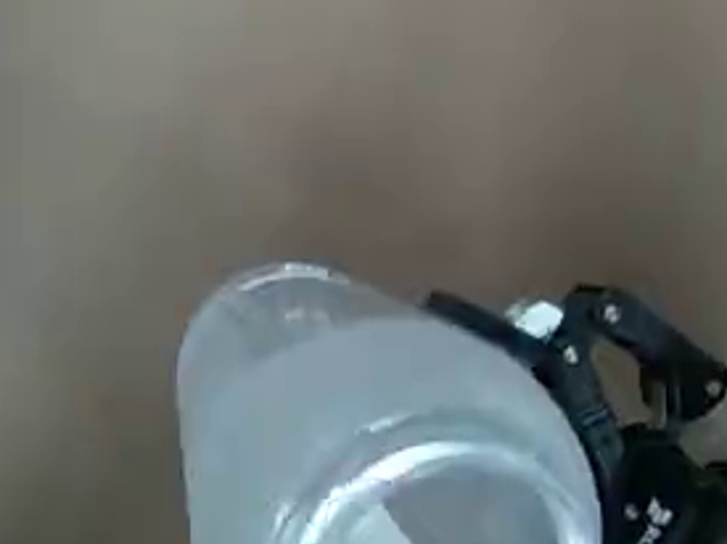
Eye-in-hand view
measured depth of the spot at [477, 172] (centimetres): 41.8
the spot at [305, 120] depth from viewpoint (centimetres): 40.3
the spot at [405, 270] camera depth (centimetres): 41.5
spatial distance the spot at [477, 172] to the spot at [405, 270] (centimetres): 4.9
depth of the spot at [62, 307] (centimetres): 39.1
Euclidean distance the spot at [33, 1] to the spot at [281, 56] (centimetres): 8.7
